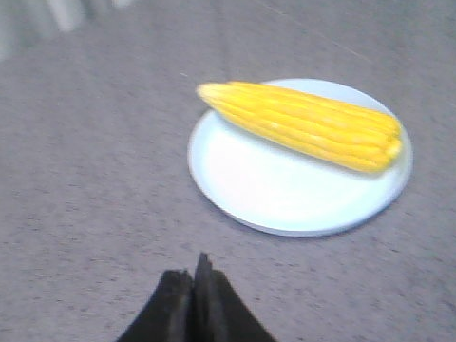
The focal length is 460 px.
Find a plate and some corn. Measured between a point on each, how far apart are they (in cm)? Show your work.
Plate: at (282, 191), depth: about 39.2 cm
Corn: at (356, 138), depth: about 36.6 cm
Offset in the image plane: about 6.7 cm
Depth offset = 39.2 - 36.6 = 2.6 cm
Total distance = sqrt(offset in the image plane^2 + depth offset^2) = sqrt(6.7^2 + 2.6^2) = 7.2 cm
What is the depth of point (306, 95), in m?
0.398
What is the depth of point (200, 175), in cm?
40.1
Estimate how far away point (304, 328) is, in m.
0.315
